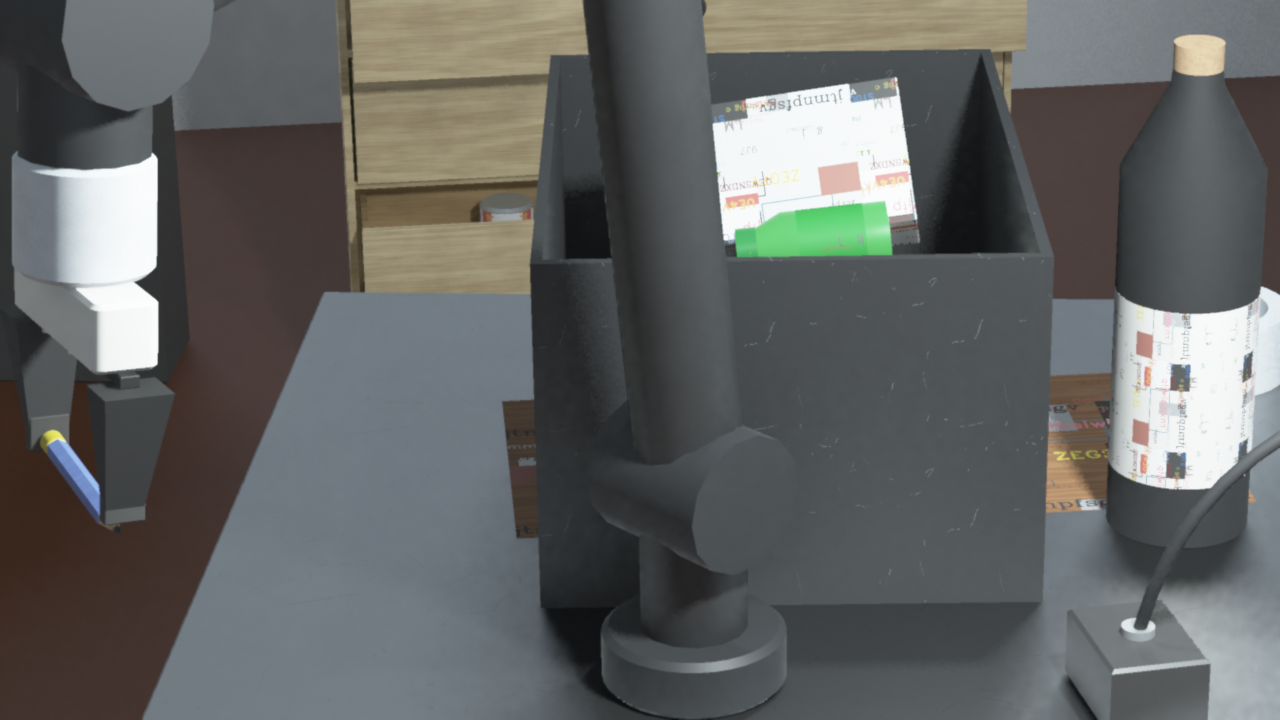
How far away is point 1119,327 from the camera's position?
2043mm

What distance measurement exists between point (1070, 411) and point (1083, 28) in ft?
10.358

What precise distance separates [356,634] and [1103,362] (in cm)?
63.2

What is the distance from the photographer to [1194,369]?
201.9 centimetres

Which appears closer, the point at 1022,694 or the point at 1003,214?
the point at 1022,694

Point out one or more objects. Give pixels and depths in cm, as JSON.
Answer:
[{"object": "pencil", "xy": [75, 474], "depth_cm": 158.7}]

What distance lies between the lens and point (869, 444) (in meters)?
1.963

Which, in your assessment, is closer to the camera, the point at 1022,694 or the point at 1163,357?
the point at 1022,694

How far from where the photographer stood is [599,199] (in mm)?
2323

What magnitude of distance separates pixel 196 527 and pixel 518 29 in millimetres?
690

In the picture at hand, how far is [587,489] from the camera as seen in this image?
6.480 ft

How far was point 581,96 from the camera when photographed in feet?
7.527

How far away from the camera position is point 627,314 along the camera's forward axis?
1806 mm

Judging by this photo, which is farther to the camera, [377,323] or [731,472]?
[377,323]

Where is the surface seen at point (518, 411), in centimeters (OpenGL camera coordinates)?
(-8.3, -3.5, -227.8)

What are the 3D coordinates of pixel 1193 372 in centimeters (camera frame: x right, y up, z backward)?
(33.3, -0.8, -202.0)

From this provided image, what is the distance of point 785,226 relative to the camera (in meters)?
2.083

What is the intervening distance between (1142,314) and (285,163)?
3.194 m
